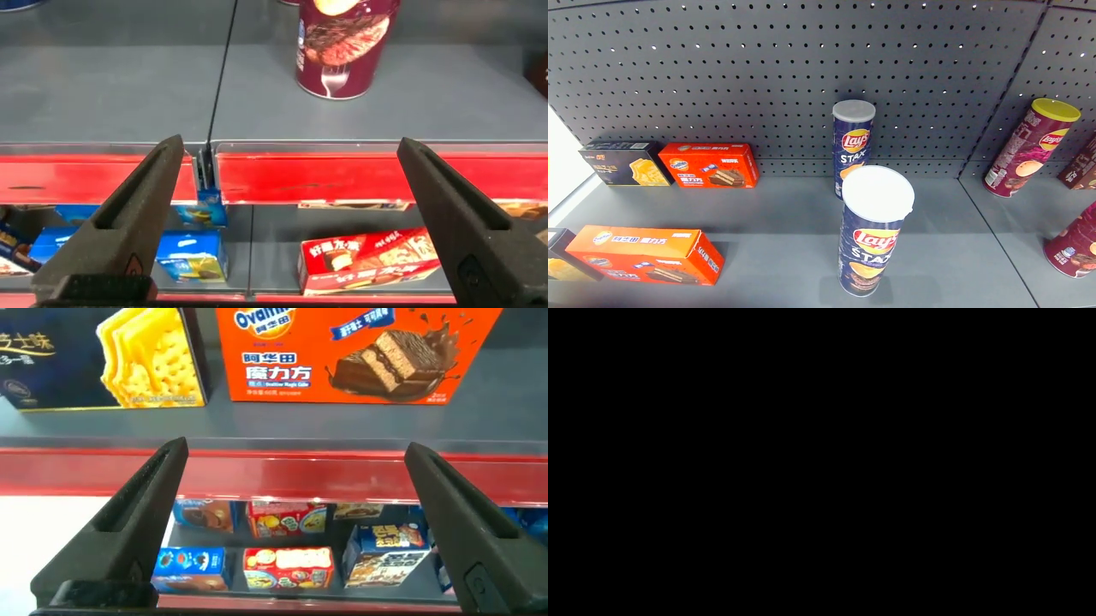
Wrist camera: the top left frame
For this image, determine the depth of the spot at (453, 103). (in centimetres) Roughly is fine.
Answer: Somewhere near 22 cm.
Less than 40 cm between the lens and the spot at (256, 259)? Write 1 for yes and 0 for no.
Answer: 0
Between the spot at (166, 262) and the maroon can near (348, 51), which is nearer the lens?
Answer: The maroon can near (348, 51).
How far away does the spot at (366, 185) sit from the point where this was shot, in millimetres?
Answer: Its depth is about 204 mm.
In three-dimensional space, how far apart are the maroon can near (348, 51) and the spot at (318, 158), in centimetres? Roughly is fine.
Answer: Roughly 8 cm.
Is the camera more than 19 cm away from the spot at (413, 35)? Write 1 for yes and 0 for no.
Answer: 1
